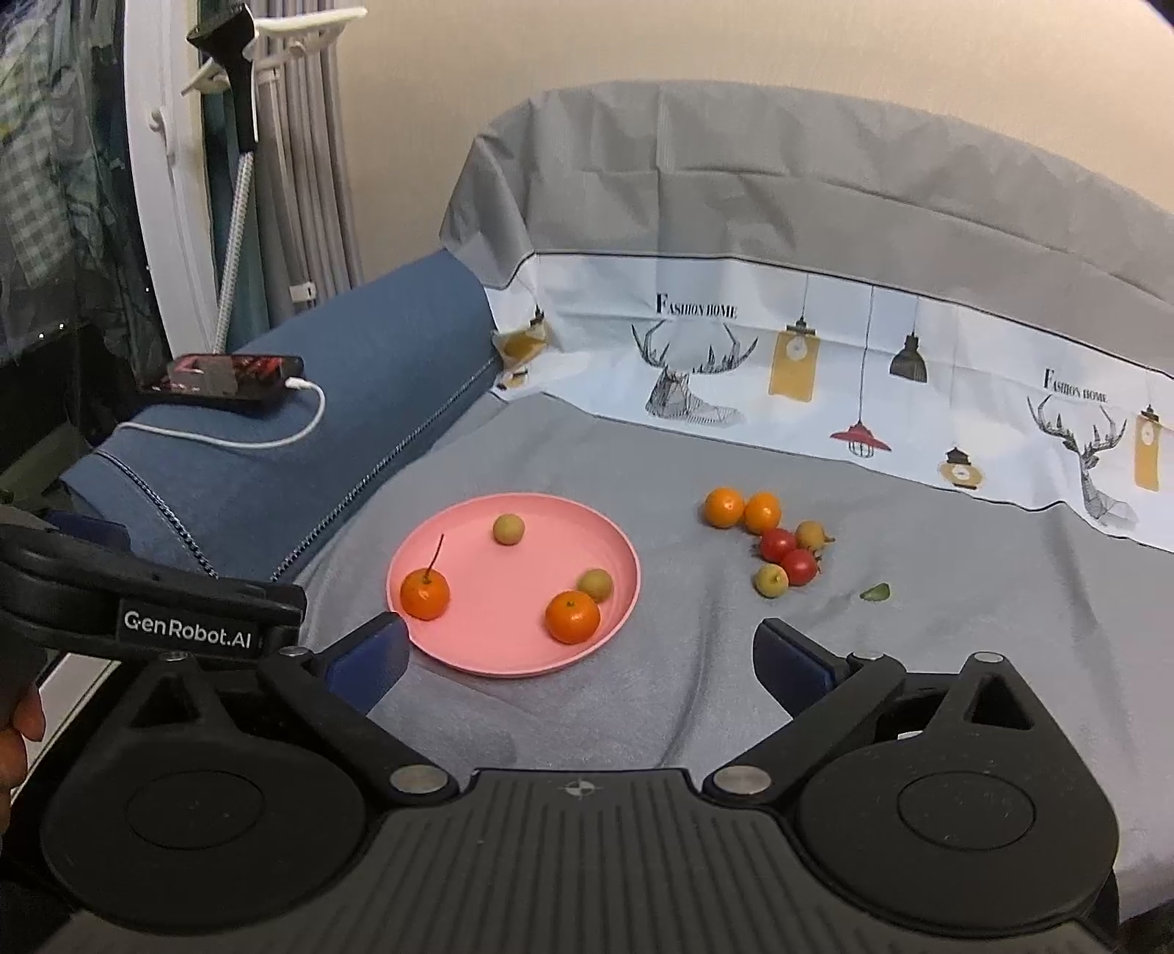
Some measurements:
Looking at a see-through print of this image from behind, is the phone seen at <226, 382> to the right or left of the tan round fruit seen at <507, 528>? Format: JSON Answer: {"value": "right"}
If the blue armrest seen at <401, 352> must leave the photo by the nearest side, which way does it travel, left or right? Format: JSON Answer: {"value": "left"}
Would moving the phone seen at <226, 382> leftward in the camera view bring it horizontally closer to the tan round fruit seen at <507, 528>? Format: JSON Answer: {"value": "no"}
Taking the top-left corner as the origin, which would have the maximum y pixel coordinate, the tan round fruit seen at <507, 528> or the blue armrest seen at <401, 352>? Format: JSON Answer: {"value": "the tan round fruit"}
